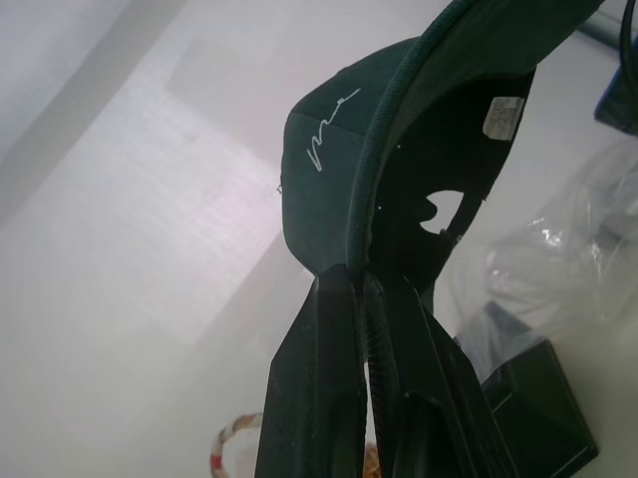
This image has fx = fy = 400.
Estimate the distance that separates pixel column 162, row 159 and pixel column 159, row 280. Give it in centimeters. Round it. About 23 centimeters
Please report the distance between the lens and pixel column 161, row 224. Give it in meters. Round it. About 0.73 meters
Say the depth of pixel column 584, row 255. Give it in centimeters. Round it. About 51 centimeters
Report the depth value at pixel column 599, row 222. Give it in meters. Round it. About 0.54 meters
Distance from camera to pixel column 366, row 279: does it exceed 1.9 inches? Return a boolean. True
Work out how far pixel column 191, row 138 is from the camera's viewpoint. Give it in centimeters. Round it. About 74 centimeters
